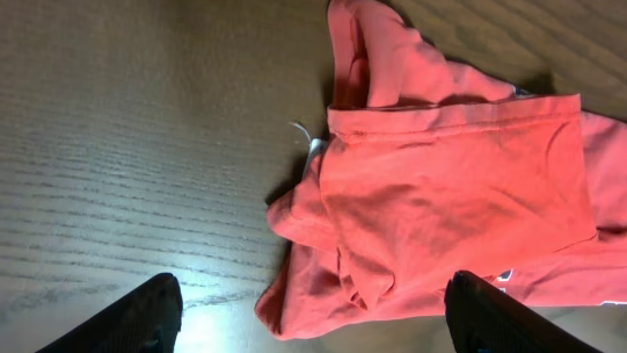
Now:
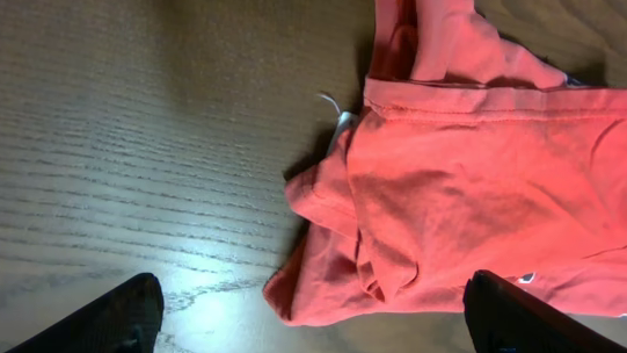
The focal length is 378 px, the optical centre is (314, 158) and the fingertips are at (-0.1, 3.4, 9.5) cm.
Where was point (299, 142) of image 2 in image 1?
[280, 163]
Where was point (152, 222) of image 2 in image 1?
[145, 239]
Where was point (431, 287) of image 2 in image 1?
[411, 293]
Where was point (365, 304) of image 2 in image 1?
[351, 314]
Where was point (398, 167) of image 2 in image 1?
[366, 185]
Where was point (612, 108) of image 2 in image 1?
[557, 113]
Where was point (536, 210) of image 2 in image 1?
[500, 212]
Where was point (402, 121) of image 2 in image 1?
[364, 144]
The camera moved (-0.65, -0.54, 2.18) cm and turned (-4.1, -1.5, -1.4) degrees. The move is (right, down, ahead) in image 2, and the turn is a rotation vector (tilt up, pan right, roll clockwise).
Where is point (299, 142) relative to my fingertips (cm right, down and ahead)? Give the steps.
In image 1: (280, 163)
Lens distortion: small
Without the rotation = (280, 163) rotated by (4.1, 1.5, 1.4) degrees = (290, 135)
Disparity in x = 290 - 299 = -9 px, too small to triangulate
Estimated depth ≈ 21.0 cm
Right of the camera = (x - centre x) · depth / focal length = (299 - 314) · 21.0 / 378 = -0.8 cm
Down from the camera = (y - centre y) · depth / focal length = (142 - 158) · 21.0 / 378 = -0.9 cm
From the fingertips = (right, down, depth) - fingertips = (-0.8, -0.9, 21.0) - (-0.1, 3.4, 9.5) = (-0.7, -4.3, 11.5) cm
Between the fingers? no
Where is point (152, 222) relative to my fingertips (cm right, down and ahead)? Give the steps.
In image 1: (145, 239)
Lens distortion: small
Without the rotation = (145, 239) rotated by (4.1, 1.5, 1.4) degrees = (157, 206)
Disparity in y = 206 - 222 = -16 px
Pixels from centre = 206 - 158 = 48 px
Depth = (focal length · move down - pixels from centre · move ahead) / disparity = (378 · (-0.54) - 48 · 2.18) / (-16) = (-204.12 - 104.64) / (-16) = -308.76 / (-16) = 19.3 cm
Right of the camera = (x - centre x) · depth / focal length = (152 - 314) · 19.3 / 378 = -8.3 cm
Down from the camera = (y - centre y) · depth / focal length = (222 - 158) · 19.3 / 378 = 3.3 cm
From the fingertips = (right, down, depth) - fingertips = (-8.3, 3.3, 19.3) - (-0.1, 3.4, 9.5) = (-8.2, -0.1, 9.8) cm
Between the fingers? no
